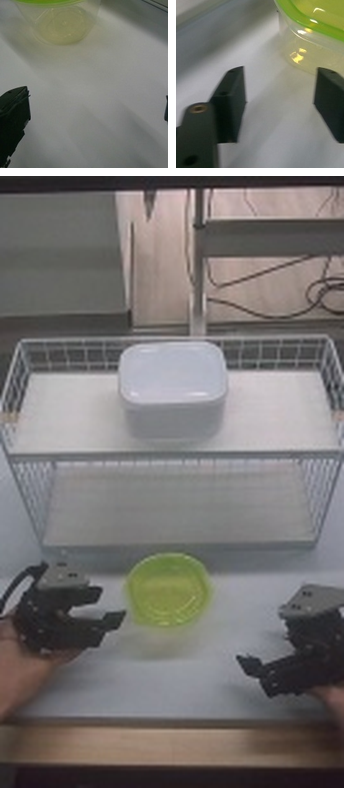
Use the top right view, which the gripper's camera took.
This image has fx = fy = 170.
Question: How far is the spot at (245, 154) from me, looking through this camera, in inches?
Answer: About 4.5 in.

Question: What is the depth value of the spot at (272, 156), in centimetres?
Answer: About 11.5 cm.

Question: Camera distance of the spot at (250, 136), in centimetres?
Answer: About 12.1 cm.

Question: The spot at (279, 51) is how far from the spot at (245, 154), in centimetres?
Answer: About 9.2 cm.

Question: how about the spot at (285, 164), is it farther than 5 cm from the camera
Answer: Yes.

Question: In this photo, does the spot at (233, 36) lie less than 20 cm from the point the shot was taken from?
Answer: Yes.

